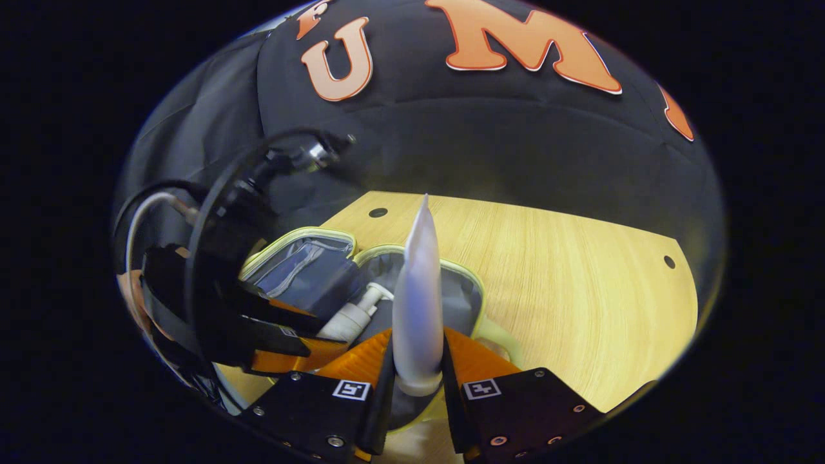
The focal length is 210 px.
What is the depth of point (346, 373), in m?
0.079
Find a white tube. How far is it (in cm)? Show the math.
Location: (416, 305)
Endpoints: (394, 295), (440, 295)
Size in pixels = 440 - 394 = 46 px
Real size ~ 2.3 cm
Distance = focal length * real size / size in pixels = 210 * 2.3 / 46 = 10.5 cm
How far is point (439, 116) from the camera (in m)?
0.380
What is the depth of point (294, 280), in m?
0.340
